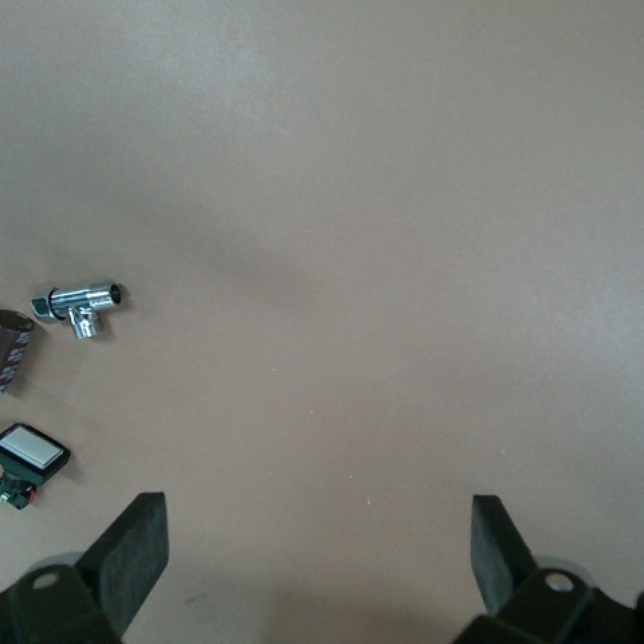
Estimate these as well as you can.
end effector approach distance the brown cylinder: 21 centimeters
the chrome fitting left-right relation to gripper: Left
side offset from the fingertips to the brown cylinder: Left: 24 centimeters
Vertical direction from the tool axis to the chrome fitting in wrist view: Up
